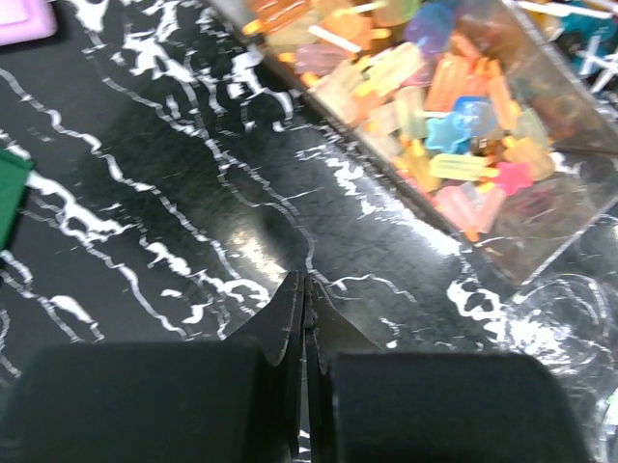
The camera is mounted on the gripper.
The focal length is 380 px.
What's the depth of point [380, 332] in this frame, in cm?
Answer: 8.7 centimetres
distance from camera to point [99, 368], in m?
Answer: 0.032 metres
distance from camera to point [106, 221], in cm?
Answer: 22.3 centimetres
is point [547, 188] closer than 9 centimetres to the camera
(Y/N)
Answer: N
